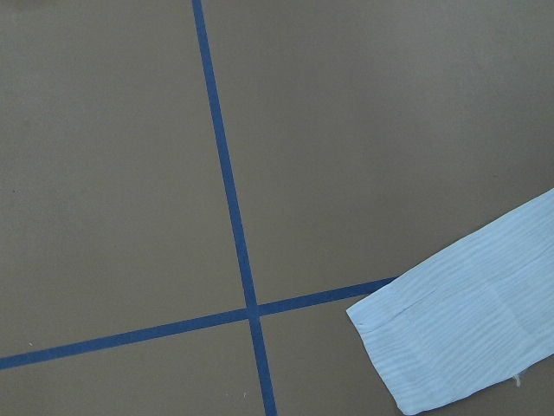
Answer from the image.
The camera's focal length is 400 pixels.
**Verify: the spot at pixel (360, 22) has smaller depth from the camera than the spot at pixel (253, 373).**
No.

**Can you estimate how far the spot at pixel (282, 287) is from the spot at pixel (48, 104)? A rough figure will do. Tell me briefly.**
roughly 30 cm

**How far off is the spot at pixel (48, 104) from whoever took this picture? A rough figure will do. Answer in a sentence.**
It's about 41 cm away.

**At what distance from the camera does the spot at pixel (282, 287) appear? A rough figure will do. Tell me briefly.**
Estimated at 37 cm.

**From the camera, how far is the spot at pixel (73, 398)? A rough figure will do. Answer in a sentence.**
It's about 35 cm away.

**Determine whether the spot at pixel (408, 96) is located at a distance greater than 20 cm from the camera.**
Yes.

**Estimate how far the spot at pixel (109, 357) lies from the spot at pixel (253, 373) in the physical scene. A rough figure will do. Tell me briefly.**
13 cm or so.

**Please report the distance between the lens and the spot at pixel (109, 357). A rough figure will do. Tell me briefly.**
About 35 cm.

